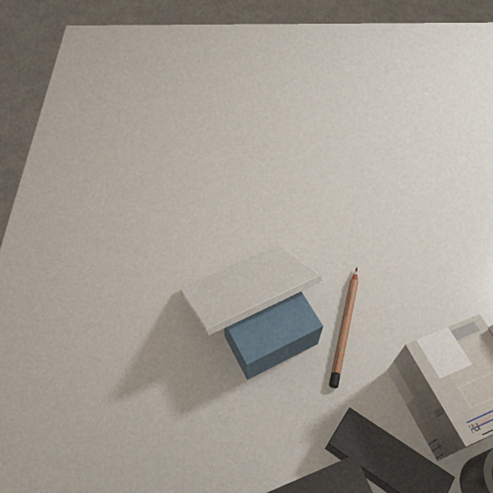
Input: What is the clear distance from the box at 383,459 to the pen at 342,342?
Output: 1.9 cm
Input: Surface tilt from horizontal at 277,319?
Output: 0°
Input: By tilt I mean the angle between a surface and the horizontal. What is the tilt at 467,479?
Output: 89°
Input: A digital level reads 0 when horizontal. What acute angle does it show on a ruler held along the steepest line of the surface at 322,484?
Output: 0°
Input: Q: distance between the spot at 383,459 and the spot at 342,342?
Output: 9.1 cm
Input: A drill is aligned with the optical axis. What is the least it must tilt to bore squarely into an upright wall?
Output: 59°
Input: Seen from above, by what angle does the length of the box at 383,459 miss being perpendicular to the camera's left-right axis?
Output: 54°
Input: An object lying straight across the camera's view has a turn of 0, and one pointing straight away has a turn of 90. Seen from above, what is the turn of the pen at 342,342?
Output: 74°
